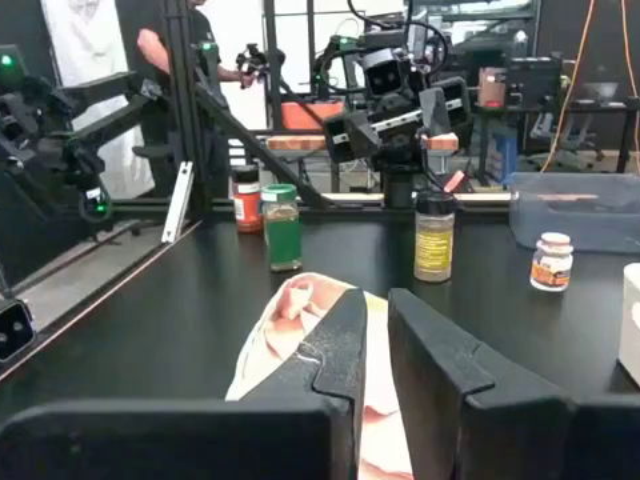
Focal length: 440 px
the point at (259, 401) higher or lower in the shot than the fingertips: Lower
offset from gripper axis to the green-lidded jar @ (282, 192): Left by 88 mm and down by 85 mm
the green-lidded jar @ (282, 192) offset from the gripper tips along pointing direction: 431 mm
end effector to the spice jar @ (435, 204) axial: 388 mm
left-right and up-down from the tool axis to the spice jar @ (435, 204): Right by 95 mm and down by 88 mm
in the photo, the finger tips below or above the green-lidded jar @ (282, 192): Below
